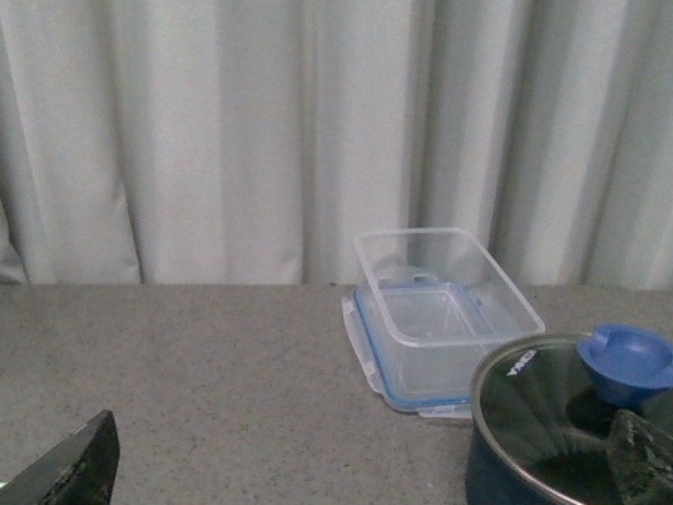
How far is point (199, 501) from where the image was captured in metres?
0.409

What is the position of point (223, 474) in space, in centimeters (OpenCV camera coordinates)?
(-8.5, 16.8, 43.2)

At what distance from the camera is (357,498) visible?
0.415m

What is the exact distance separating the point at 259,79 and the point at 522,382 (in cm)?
37.9

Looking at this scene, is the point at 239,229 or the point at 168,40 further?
the point at 239,229

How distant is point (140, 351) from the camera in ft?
1.871

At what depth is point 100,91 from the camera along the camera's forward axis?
1.921 ft

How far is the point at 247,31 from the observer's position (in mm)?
568

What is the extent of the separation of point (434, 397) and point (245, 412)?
0.160 m

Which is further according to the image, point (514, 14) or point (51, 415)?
point (514, 14)

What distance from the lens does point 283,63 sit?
0.590 metres

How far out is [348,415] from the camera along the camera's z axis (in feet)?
1.616

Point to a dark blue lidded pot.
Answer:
(599, 473)

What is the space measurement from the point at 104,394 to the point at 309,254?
28.6 cm

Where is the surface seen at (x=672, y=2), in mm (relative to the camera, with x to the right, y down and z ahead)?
(329, -245, 615)

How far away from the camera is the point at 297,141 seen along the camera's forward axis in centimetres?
63.2

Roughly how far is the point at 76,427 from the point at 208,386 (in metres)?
0.116

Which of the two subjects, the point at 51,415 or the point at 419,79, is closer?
the point at 51,415
